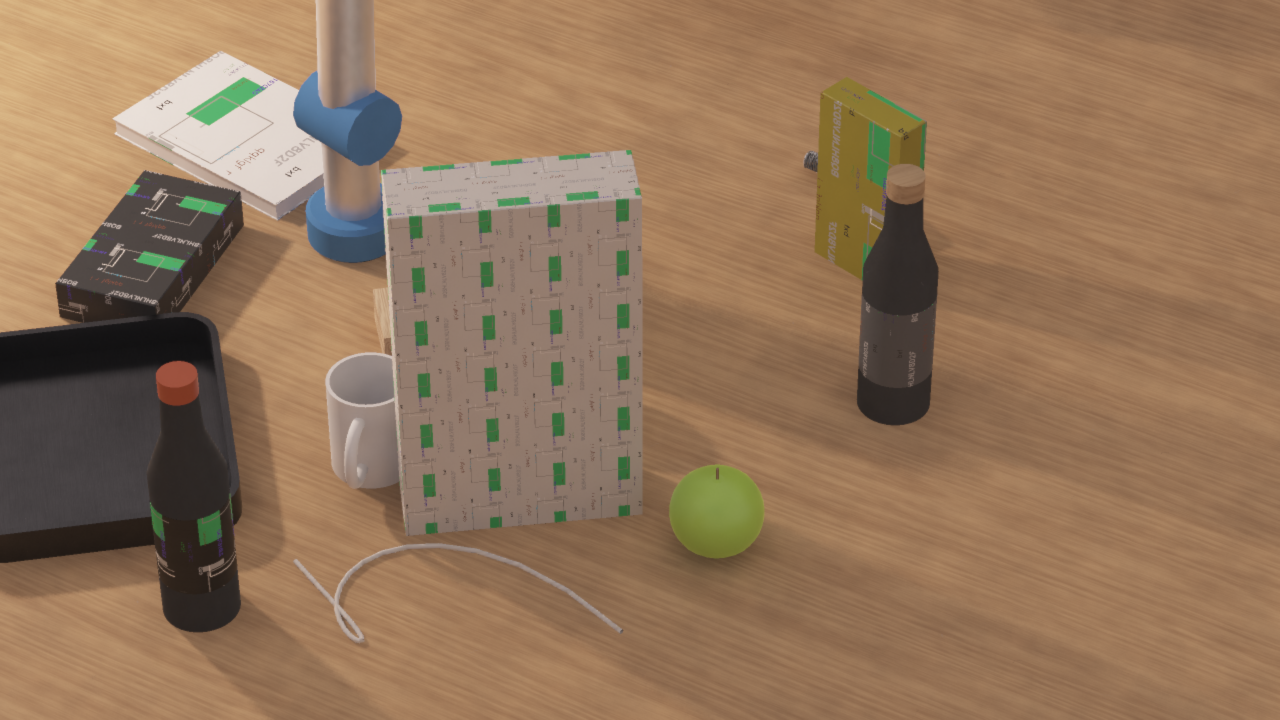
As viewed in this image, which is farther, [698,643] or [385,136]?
[385,136]

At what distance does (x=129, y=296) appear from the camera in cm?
297.5

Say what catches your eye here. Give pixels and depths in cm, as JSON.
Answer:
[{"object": "bottle", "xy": [898, 308], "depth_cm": 282.8}, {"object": "mug", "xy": [363, 420], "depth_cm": 280.1}]

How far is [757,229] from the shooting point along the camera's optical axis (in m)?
3.11

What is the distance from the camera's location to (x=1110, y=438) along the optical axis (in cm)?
289.3

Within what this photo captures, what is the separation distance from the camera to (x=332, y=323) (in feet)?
9.87

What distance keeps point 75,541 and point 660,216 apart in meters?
0.63

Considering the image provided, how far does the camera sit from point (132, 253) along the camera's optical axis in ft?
9.91

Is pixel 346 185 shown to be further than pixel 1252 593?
Yes

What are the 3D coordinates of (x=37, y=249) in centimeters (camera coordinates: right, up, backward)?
(-52.1, 9.5, -308.7)

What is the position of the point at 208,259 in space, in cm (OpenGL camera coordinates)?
(-36.9, 8.6, -305.3)

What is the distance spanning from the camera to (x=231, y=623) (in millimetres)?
2728

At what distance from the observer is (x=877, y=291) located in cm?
282.6

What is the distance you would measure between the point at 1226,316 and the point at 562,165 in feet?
2.19

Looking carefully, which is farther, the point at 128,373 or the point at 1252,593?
the point at 128,373

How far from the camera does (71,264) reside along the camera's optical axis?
300.9 cm

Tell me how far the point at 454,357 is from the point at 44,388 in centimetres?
42.7

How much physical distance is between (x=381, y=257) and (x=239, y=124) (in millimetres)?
219
